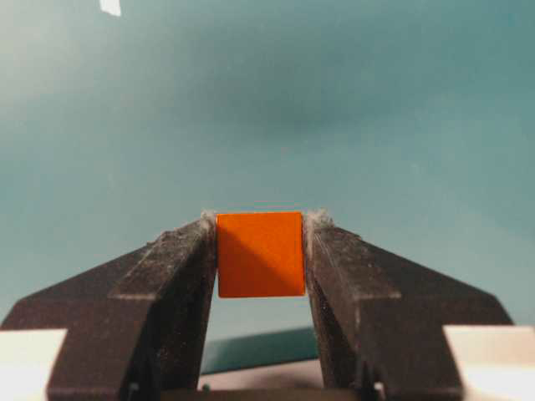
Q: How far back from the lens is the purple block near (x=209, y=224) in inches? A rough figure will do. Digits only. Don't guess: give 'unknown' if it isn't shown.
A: unknown
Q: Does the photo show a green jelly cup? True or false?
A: False
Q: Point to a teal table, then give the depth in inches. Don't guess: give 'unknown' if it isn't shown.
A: (x=376, y=109), 13 inches
